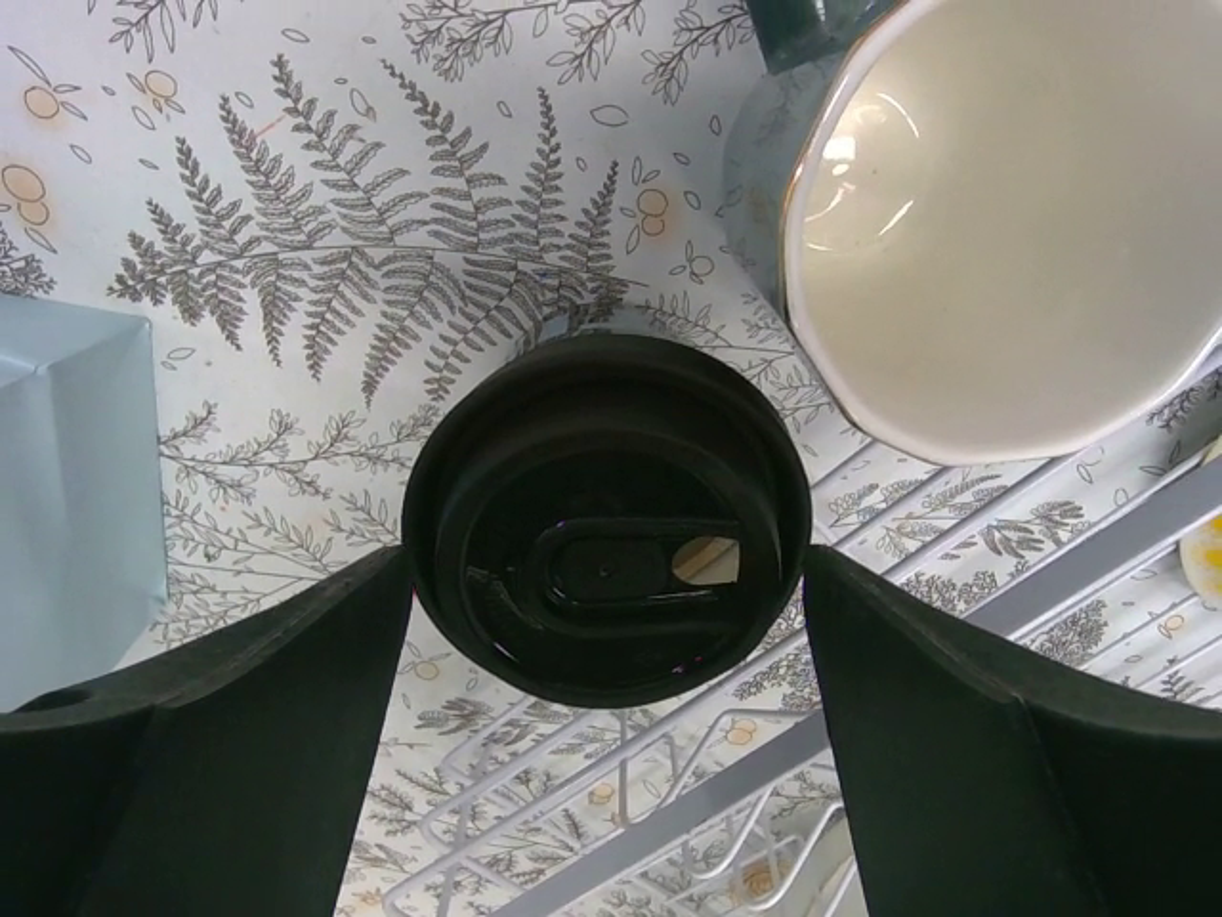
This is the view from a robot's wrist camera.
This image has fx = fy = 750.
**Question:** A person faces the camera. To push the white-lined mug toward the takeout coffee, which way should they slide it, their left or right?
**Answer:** right

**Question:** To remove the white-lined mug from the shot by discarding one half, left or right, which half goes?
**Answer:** right

